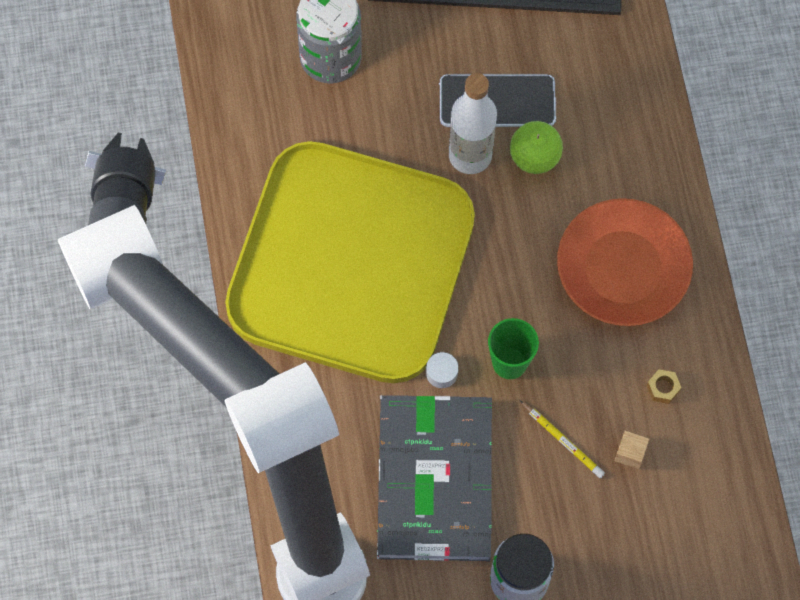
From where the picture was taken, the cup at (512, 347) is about 9.8 ft away.
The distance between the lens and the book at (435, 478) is 9.6 ft.
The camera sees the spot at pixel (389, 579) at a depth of 9.5 ft.
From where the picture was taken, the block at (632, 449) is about 9.6 ft away.
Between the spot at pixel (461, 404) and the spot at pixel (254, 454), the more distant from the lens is the spot at pixel (461, 404).
